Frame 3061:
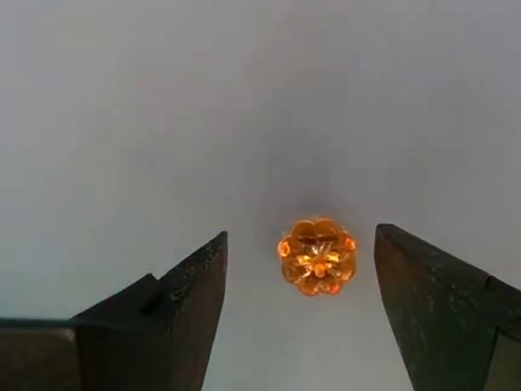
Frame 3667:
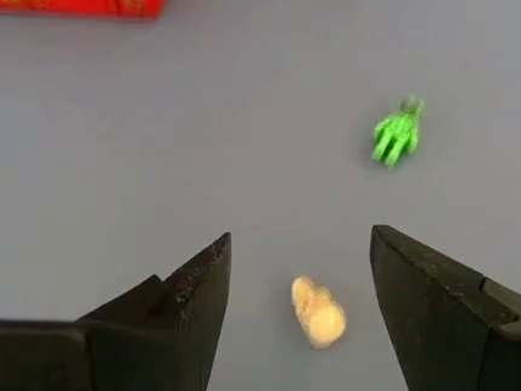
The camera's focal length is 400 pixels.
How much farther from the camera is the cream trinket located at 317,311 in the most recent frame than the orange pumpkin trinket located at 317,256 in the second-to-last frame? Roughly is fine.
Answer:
2 centimeters
